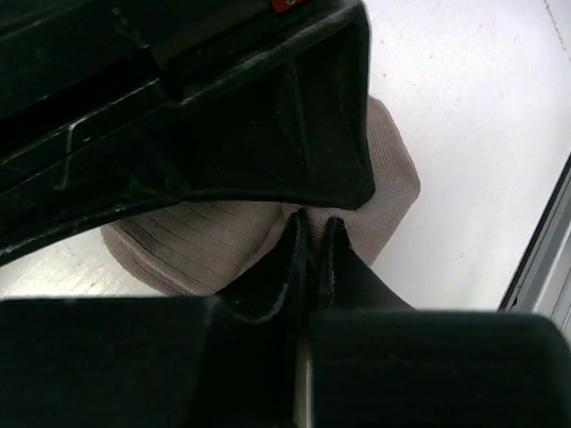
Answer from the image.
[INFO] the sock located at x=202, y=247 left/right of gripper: Left
